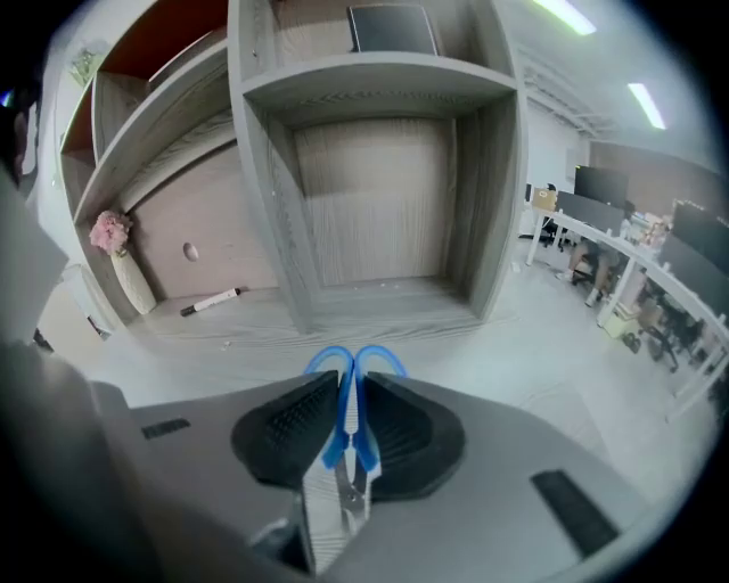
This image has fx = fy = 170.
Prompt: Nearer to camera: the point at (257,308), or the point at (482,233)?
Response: The point at (482,233).

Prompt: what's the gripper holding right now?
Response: blue-handled scissors

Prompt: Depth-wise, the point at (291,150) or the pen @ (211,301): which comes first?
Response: The point at (291,150).

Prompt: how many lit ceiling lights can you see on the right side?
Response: two

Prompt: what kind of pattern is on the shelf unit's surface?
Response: greyish wood grain

